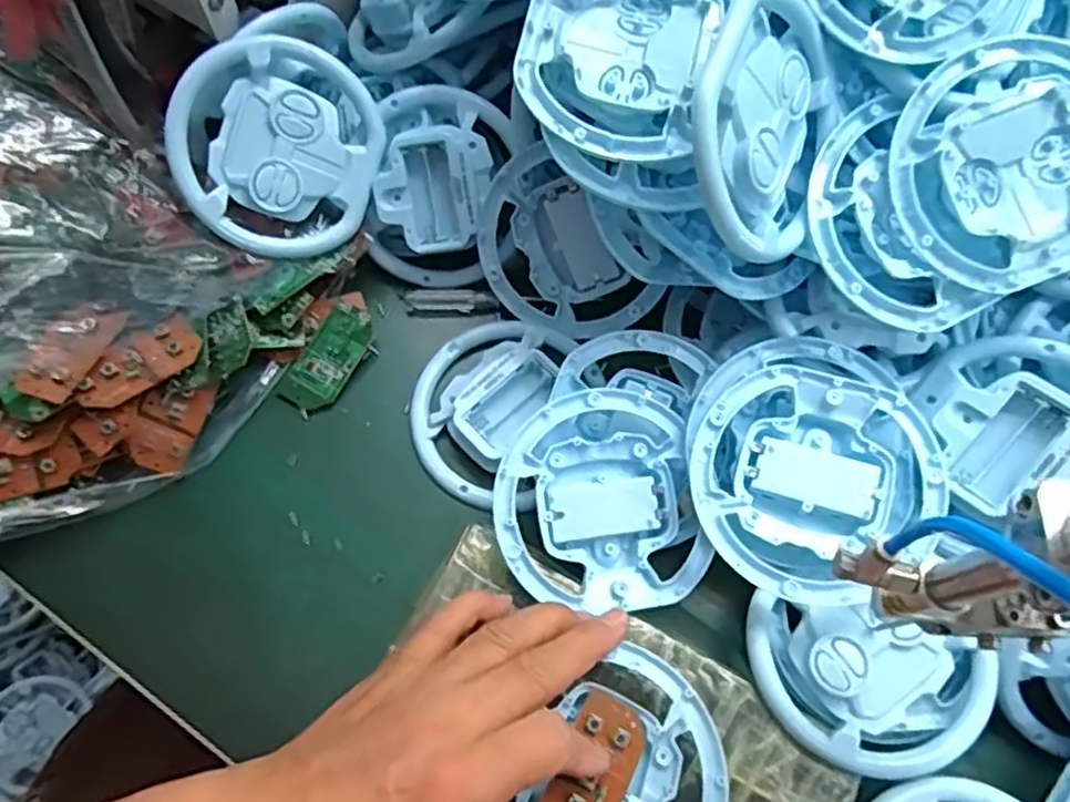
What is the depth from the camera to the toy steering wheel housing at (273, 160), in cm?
38.3
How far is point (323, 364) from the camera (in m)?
0.400
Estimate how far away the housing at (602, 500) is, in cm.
35.1
